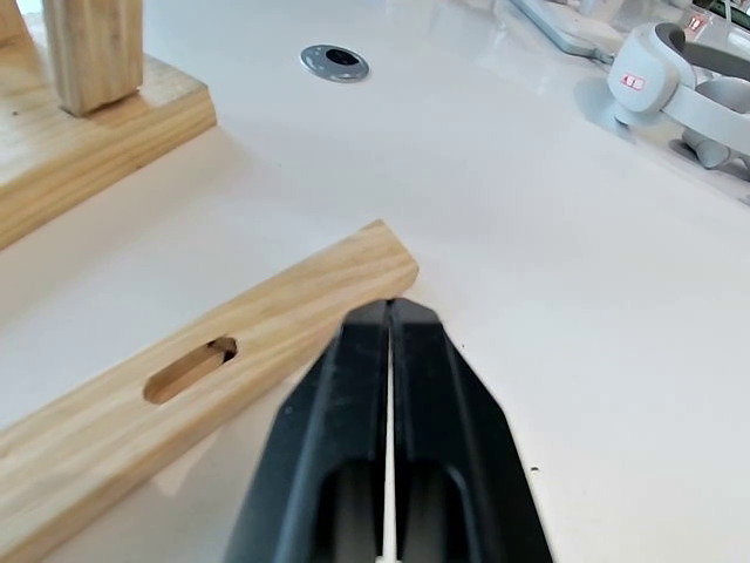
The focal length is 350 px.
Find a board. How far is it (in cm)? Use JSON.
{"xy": [79, 454], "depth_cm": 10.3}
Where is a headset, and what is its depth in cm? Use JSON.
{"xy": [652, 81], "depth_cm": 31.1}
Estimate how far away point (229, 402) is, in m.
0.12
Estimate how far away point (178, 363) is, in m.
0.12
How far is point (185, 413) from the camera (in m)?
0.12
